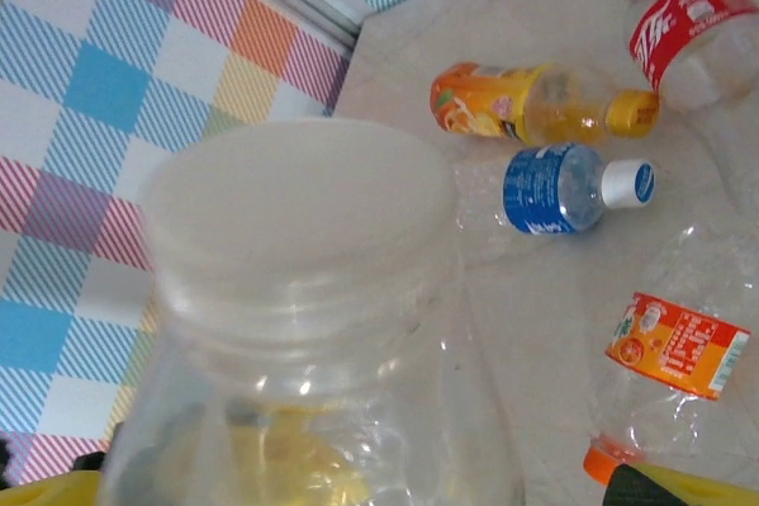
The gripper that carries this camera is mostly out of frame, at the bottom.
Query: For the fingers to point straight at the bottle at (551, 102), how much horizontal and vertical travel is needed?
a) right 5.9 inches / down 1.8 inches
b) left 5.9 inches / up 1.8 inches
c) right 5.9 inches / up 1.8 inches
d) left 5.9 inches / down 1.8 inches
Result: c
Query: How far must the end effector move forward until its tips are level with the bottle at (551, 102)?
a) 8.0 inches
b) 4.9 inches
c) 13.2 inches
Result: c
